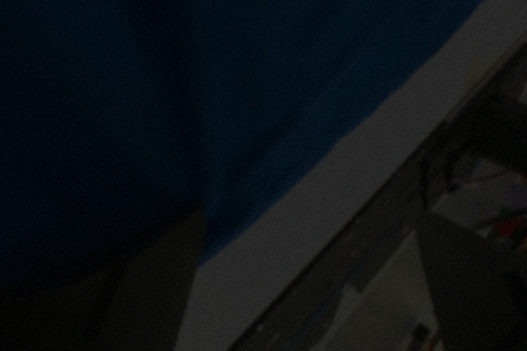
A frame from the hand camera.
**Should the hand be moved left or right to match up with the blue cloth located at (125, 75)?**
left

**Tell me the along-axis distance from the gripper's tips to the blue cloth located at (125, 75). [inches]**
about 0.2 in

